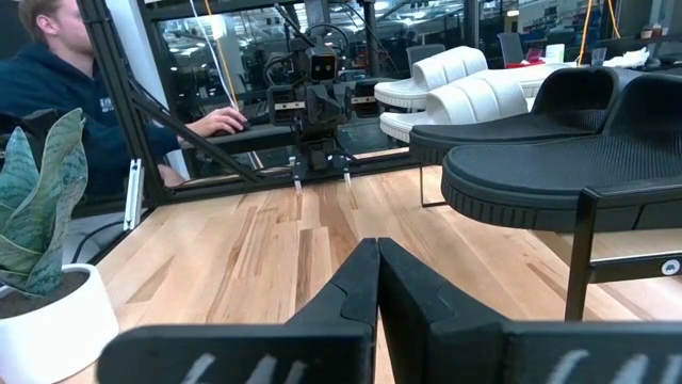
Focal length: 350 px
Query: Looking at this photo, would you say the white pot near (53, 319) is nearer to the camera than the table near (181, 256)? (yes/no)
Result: yes
